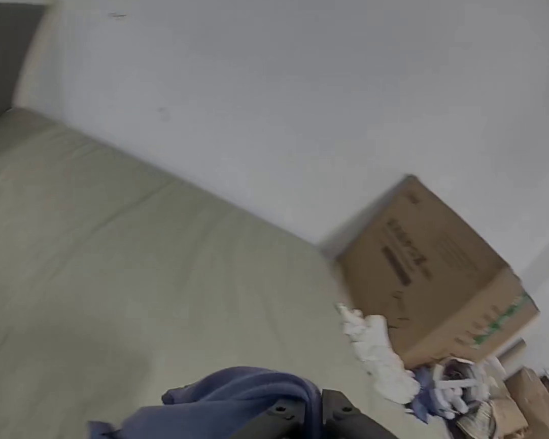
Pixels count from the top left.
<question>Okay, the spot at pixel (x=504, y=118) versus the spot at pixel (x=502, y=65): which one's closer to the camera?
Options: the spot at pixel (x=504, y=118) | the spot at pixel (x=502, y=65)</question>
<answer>the spot at pixel (x=502, y=65)</answer>
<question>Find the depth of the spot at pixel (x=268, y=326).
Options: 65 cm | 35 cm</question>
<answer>65 cm</answer>
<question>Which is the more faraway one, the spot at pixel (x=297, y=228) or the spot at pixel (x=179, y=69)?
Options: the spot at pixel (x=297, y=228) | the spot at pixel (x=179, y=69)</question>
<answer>the spot at pixel (x=297, y=228)</answer>
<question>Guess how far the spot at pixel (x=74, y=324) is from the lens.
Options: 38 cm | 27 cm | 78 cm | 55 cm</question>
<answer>38 cm</answer>
